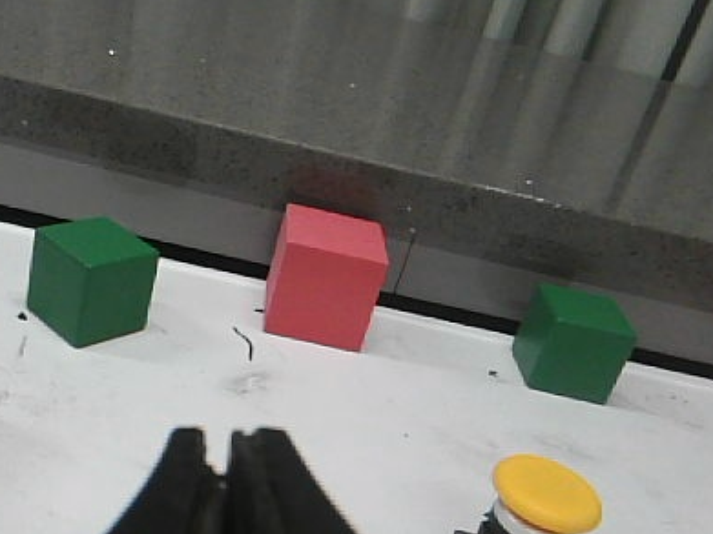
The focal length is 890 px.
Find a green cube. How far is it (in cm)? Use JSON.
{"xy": [93, 274], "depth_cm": 44.6}
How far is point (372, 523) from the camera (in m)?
0.394
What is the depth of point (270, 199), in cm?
56.2
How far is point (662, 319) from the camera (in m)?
0.586
